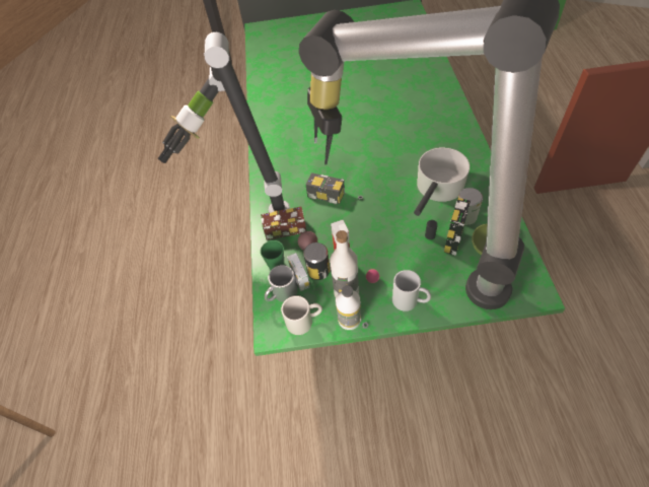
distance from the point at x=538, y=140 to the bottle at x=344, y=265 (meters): 1.9
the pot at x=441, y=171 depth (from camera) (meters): 1.7
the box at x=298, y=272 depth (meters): 1.4
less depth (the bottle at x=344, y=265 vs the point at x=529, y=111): point at x=529, y=111
